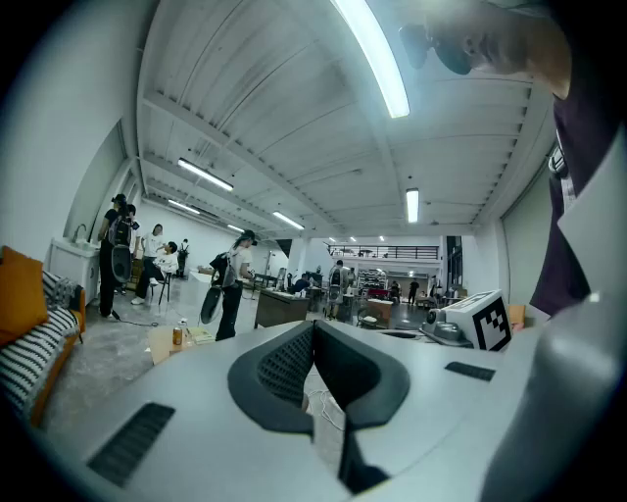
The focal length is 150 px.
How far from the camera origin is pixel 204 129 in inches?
58.56

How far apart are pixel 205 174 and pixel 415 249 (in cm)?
663.4

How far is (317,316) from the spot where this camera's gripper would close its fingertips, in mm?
4389

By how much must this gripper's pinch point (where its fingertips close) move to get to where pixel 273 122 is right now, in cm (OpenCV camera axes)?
(-52.2, -174.0, 148.6)

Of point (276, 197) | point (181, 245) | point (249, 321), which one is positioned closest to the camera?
point (249, 321)

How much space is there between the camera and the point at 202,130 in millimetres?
1471

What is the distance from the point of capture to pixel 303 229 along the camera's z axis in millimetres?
4901

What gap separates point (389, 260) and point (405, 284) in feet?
3.732

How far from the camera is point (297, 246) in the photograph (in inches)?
193.21

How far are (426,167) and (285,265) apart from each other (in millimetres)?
4578

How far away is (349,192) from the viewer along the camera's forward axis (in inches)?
118.79

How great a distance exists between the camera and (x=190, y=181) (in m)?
2.873

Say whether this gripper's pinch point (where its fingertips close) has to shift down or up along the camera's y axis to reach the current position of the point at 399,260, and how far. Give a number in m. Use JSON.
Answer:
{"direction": "down", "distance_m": 0.401}

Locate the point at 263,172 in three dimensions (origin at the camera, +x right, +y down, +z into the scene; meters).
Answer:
(-0.888, -1.372, 2.433)

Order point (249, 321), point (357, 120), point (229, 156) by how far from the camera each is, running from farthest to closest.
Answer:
point (249, 321)
point (229, 156)
point (357, 120)

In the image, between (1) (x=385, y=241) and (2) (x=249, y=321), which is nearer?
(2) (x=249, y=321)

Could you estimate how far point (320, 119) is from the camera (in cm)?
150.7

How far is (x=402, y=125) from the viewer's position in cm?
131.1

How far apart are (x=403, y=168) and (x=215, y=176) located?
3.415 metres

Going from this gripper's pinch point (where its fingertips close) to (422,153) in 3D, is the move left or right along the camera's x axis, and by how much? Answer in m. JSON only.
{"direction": "right", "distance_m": 1.564}

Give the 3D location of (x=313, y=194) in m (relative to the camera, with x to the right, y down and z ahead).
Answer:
(0.040, -1.247, 3.338)

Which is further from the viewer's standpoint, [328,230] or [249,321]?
[328,230]

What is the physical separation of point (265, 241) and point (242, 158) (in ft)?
11.812

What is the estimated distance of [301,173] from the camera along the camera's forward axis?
2636mm

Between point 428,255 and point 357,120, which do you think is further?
point 428,255

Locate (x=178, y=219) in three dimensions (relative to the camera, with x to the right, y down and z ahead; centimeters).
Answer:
(-490.0, -106.1, 430.4)

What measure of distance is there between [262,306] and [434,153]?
12.061 ft
